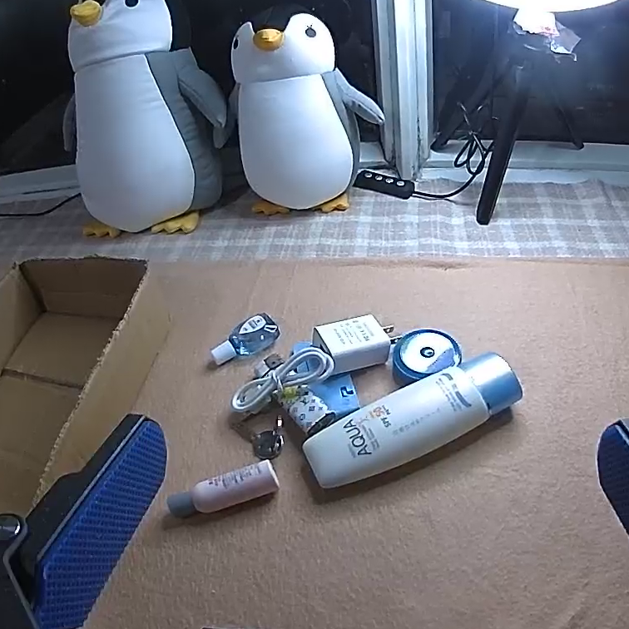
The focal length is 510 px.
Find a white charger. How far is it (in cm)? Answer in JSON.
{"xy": [352, 344], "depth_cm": 35.9}
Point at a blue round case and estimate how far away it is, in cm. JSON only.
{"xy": [426, 354], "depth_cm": 36.6}
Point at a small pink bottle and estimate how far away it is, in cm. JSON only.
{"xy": [228, 485], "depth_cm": 28.3}
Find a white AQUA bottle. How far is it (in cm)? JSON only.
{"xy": [410, 429], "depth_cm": 30.5}
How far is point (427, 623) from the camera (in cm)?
23.0
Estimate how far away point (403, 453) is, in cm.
29.9
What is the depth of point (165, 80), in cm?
46.5
